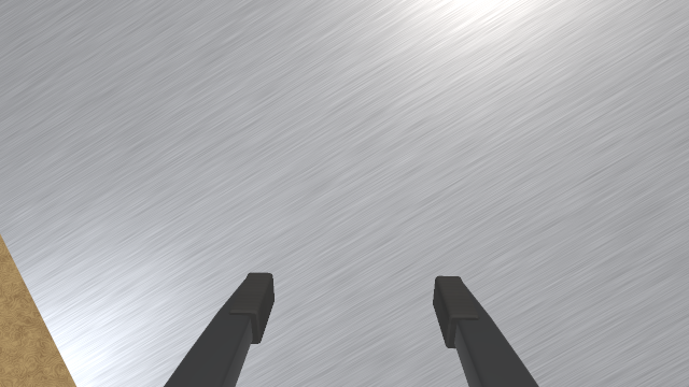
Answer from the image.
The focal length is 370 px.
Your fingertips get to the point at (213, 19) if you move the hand 80mm to the left, 83mm up and 132mm forward.
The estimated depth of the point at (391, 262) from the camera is 192mm.
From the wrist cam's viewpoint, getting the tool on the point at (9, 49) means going up.
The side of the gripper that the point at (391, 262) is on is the right.
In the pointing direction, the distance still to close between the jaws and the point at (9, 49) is 132mm.
